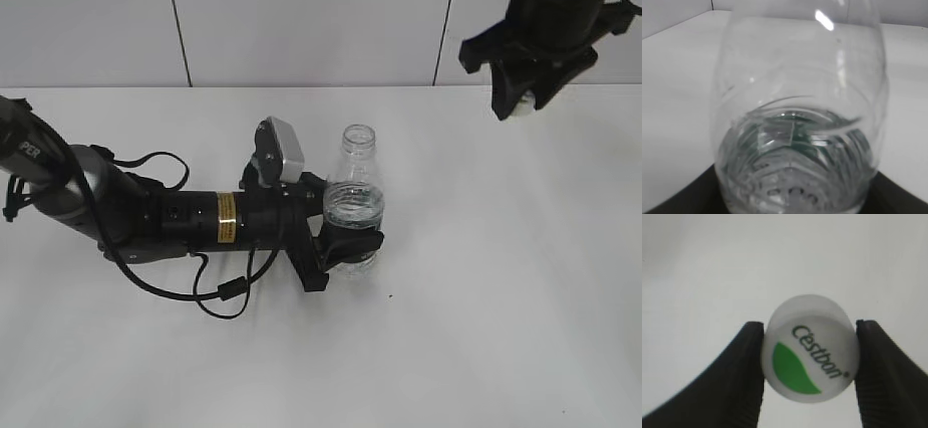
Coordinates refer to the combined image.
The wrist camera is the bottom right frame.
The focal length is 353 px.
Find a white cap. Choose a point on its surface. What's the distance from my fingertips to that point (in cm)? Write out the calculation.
Where the fingertips would meet: pixel (811, 348), depth ≈ 12.1 cm
White cap: pixel (810, 357), depth ≈ 10.1 cm
Ahead = object depth - fingertip depth = 10.1 - 12.1 = -2.0 cm
Right of the fingertips ≈ 0.0 cm
Down from the fingertips ≈ -0.2 cm
Total distance = sqrt(ahead^2 + right^2 + down^2) = sqrt((-2.0)^2 + 0.0^2 + (-0.2)^2) = 2.0 cm
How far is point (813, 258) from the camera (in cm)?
26.5
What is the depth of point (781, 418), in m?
0.299
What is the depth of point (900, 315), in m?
0.283
